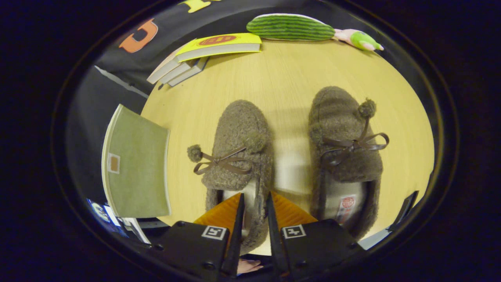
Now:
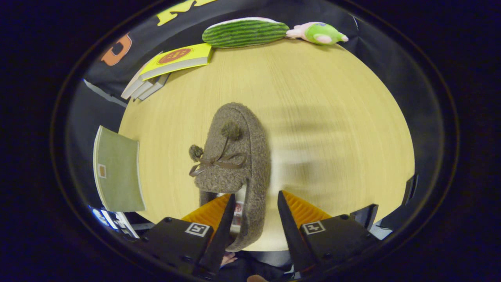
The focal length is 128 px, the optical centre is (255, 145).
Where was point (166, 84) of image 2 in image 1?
[205, 69]
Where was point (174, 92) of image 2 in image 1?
[222, 74]
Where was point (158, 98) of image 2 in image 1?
[195, 84]
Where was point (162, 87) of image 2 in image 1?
[200, 72]
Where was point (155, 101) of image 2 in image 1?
[193, 85]
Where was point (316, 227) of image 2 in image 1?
on the gripper
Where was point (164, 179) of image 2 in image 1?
hidden
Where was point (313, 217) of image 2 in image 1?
on the gripper
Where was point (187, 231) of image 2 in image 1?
on the gripper
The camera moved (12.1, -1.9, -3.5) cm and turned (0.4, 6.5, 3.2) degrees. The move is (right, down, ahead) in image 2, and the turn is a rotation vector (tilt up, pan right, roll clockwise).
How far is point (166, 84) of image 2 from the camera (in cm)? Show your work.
In image 1: (205, 69)
Lens distortion: too large to triangulate
Estimated depth: about 35.1 cm
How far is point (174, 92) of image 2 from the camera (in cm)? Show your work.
In image 1: (222, 74)
Lens distortion: too large to triangulate
Estimated depth: about 31.1 cm
